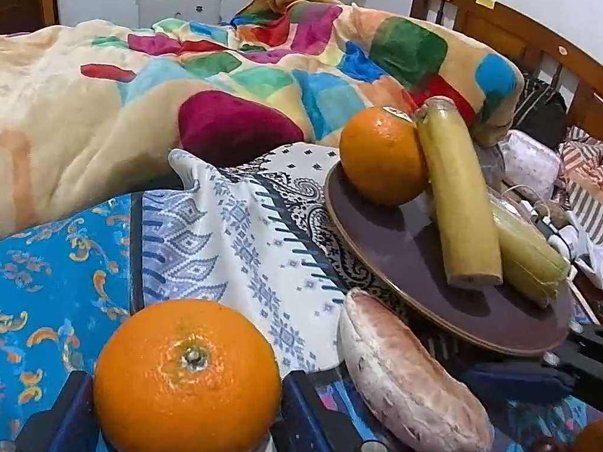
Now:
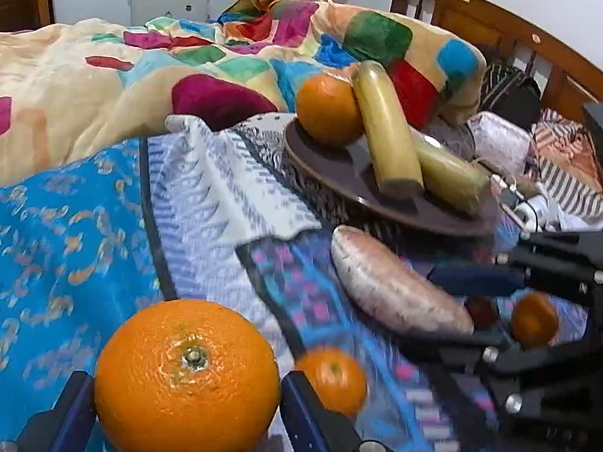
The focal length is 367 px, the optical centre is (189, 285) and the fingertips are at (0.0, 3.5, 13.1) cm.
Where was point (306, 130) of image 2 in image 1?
[353, 184]
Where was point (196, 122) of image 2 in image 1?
[209, 173]
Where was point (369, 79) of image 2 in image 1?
[442, 123]
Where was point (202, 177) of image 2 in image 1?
[215, 264]
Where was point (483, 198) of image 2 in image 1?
[560, 290]
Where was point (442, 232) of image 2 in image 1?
[517, 354]
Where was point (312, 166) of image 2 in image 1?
[362, 246]
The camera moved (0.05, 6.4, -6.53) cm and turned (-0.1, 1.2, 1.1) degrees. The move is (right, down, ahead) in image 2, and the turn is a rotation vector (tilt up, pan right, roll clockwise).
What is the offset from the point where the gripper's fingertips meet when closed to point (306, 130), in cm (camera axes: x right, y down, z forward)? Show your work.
Same point in image 1: (353, 184)
Lens distortion: too large to triangulate
Estimated depth ≈ 28.1 cm
Right of the camera ≈ 9.9 cm
Down from the camera ≈ -13.1 cm
From the fingertips = (right, down, depth) - fingertips = (9.9, -13.1, 28.1) - (0.0, 3.5, 13.1) = (9.9, -16.6, 15.0) cm
Between the fingers? no
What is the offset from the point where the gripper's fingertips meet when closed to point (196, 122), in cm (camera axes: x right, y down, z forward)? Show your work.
Same point in image 1: (209, 173)
Lens distortion: too large to triangulate
Estimated depth ≈ 28.0 cm
Right of the camera ≈ 0.6 cm
Down from the camera ≈ -13.3 cm
From the fingertips = (right, down, depth) - fingertips = (0.6, -13.3, 28.0) - (0.0, 3.5, 13.1) = (0.6, -16.8, 14.9) cm
Between the fingers? no
